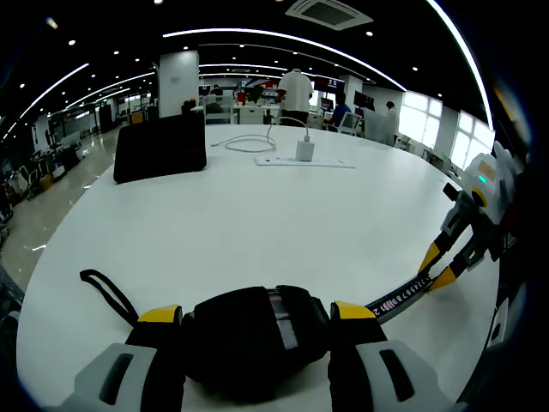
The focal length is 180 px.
The estimated distance from the spot at (x=228, y=249) to the tape case located at (x=244, y=348) is 0.15 meters.
The estimated distance from the spot at (x=288, y=166) to the spot at (x=363, y=79) is 7.26 meters.
The estimated distance from the spot at (x=379, y=317) to the spot at (x=311, y=72) is 7.18 meters.
The estimated distance from the spot at (x=210, y=104) to the spot at (x=130, y=95) is 3.94 meters.
The distance between the camera and the tape case located at (x=244, y=348) comes out to 0.05 meters.
